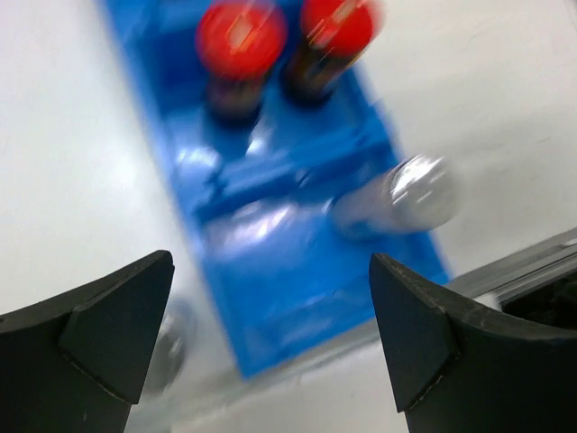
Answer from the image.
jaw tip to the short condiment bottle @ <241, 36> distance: 21cm
